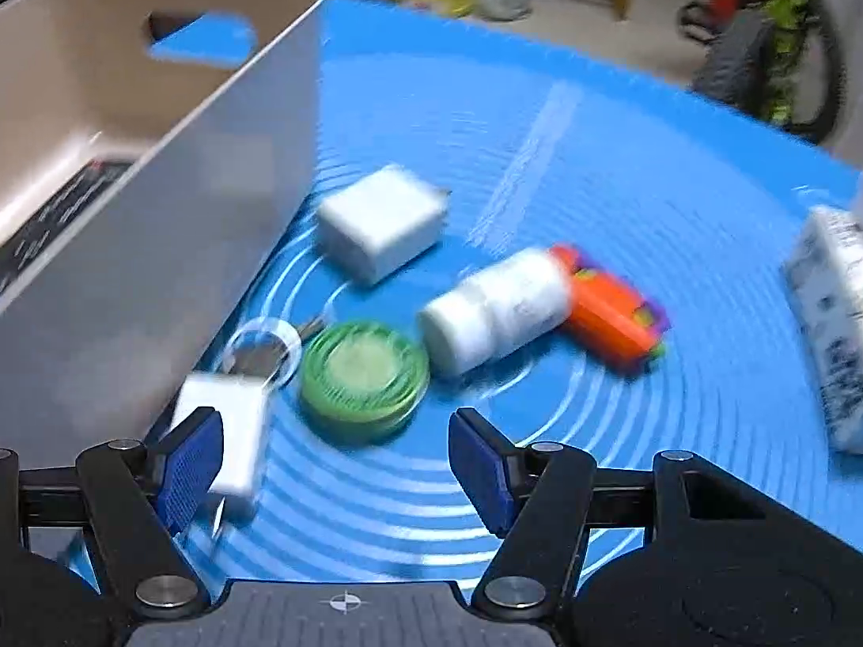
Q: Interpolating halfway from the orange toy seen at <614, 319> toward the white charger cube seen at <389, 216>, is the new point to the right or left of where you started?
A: left
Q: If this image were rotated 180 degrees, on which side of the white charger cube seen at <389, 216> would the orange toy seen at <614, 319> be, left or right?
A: left
